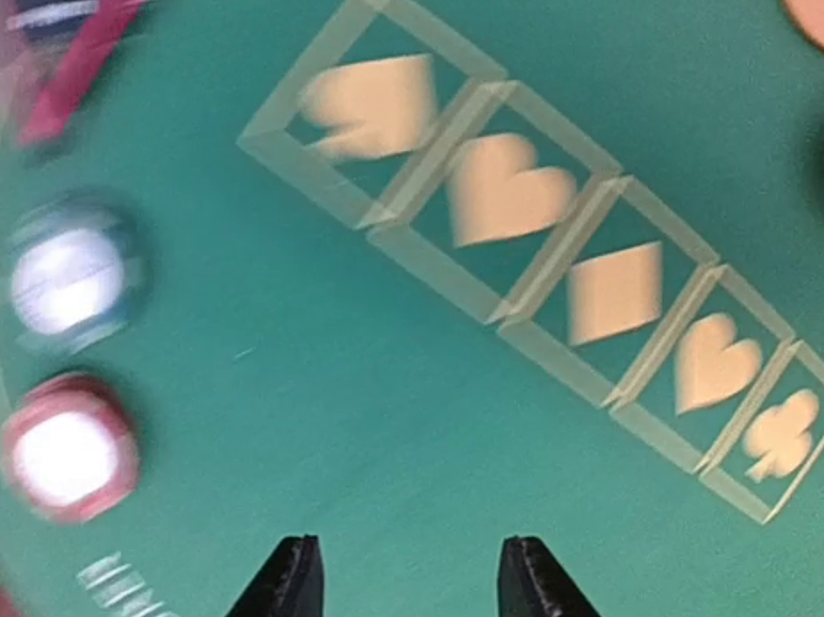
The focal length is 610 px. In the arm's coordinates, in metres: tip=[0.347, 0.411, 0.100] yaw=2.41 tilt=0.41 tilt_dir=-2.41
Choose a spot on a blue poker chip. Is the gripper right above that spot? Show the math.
Blue poker chip: at (77, 278)
Spot straight below the gripper: (396, 432)
Offset right in the image ≈ -0.090 m
Offset up in the image ≈ 0.048 m
Image right, in the arm's axes = (cos(yaw), sin(yaw)) = (cos(2.41), sin(2.41)) = (-0.744, 0.668)
Image up, in the arm's axes = (-sin(yaw), cos(yaw)) = (-0.668, -0.744)
Move = offset right × image right + offset up × image up = -0.090 × (-0.744, 0.668) + 0.048 × (-0.668, -0.744) = (0.035, -0.096) m
Target = tip + move = (0.347, 0.411) + (0.035, -0.096) = (0.382, 0.315) m
Distance to move = √(0.035² + (-0.096)²) = 0.102 m
Lined up (within 0.02 m)? 0.102 ≥ 0.02, so no
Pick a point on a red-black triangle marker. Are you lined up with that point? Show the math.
Red-black triangle marker: at (45, 27)
Spot straight below the gripper: (396, 432)
Offset right in the image ≈ -0.103 m
Offset up in the image ≈ 0.122 m
Image right, in the arm's axes = (cos(yaw), sin(yaw)) = (cos(2.41), sin(2.41)) = (-0.744, 0.668)
Image up, in the arm's axes = (-sin(yaw), cos(yaw)) = (-0.668, -0.744)
Move = offset right × image right + offset up × image up = -0.103 × (-0.744, 0.668) + 0.122 × (-0.668, -0.744) = (-0.005, -0.160) m
Target = tip + move = (0.347, 0.411) + (-0.005, -0.160) = (0.342, 0.251) m
Distance to move = √((-0.005)² + (-0.160)²) = 0.160 m
Lined up (within 0.02 m)? 0.160 ≥ 0.02, so no
